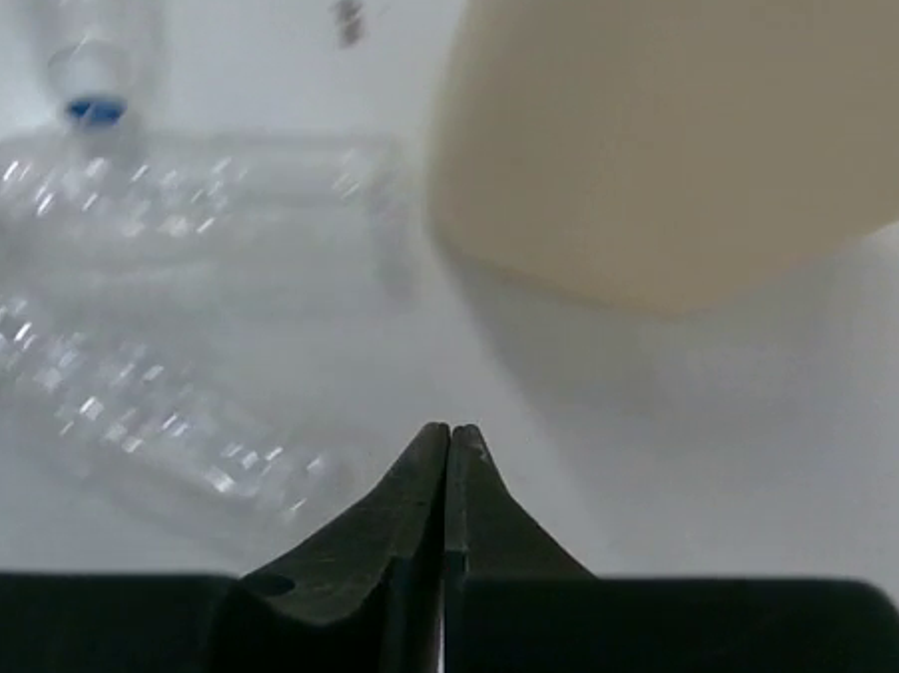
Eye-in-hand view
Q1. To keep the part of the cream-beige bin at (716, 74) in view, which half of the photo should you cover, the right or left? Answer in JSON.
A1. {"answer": "left"}

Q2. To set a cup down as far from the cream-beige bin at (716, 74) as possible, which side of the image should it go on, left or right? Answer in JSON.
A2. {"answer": "left"}

